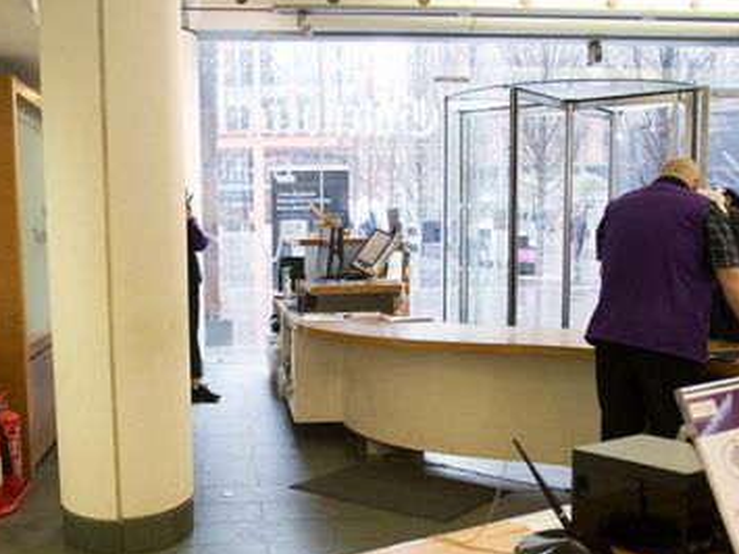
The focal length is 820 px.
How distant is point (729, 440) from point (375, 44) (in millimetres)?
7151

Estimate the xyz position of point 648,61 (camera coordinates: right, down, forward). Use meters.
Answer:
(2.86, -2.21, 8.33)

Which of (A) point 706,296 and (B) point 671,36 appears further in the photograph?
(B) point 671,36

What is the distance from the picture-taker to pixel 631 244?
129 inches

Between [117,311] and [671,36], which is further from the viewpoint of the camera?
[671,36]

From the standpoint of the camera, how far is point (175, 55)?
12.0 ft

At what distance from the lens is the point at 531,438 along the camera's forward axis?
169 inches

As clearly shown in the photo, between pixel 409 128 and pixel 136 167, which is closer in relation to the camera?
pixel 136 167

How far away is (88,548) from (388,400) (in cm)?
177

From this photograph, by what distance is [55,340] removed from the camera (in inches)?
145

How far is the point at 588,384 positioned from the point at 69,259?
8.39 feet

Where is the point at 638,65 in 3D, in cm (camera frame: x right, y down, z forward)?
(274, -216, 830)

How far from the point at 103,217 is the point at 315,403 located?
2.25 meters

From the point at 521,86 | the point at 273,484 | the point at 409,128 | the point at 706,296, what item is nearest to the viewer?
the point at 706,296

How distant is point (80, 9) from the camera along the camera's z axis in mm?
3521

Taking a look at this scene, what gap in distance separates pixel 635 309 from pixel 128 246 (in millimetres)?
2141

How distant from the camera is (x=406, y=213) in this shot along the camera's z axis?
28.3 ft

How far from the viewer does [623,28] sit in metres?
7.27

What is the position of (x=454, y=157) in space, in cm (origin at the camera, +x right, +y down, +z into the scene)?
(83, -116, 794)

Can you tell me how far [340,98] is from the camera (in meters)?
8.40

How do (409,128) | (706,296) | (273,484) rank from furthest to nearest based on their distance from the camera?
(409,128) → (273,484) → (706,296)

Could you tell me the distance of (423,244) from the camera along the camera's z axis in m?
8.62

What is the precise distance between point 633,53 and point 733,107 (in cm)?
115
